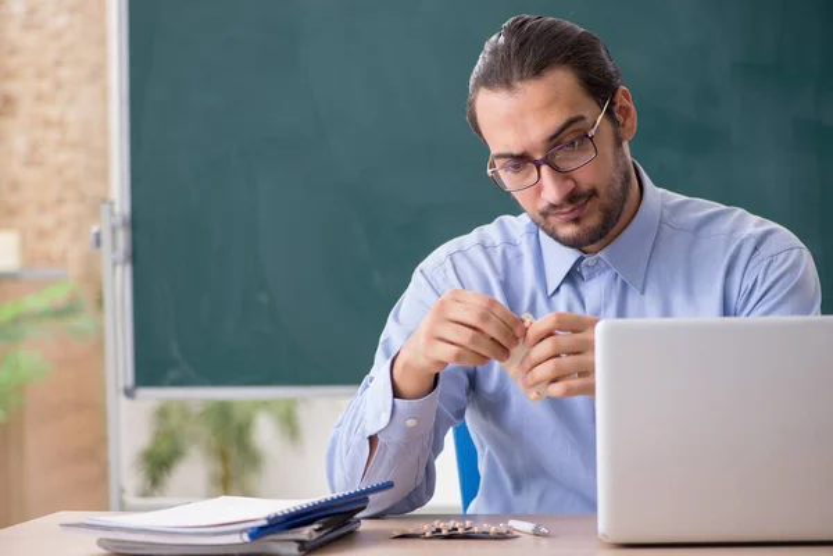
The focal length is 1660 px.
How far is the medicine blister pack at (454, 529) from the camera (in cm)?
179.3
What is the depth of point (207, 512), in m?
1.738
